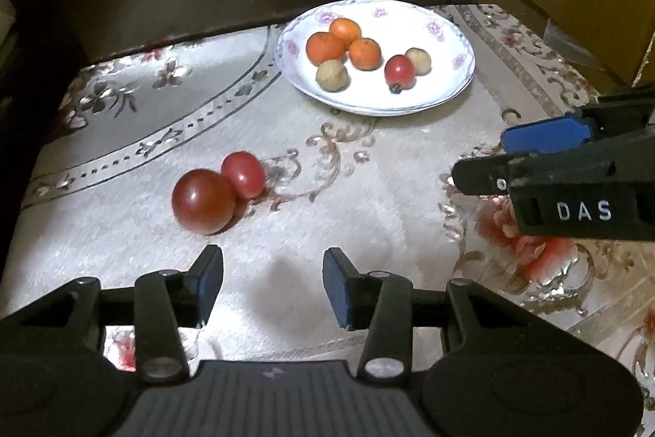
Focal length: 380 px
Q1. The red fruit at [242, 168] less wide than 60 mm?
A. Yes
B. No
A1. A.

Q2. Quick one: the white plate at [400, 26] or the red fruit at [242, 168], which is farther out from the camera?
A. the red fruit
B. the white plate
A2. B.

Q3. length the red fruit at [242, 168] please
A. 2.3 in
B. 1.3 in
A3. B.

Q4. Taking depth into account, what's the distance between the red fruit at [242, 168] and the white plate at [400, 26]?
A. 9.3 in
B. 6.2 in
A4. A.

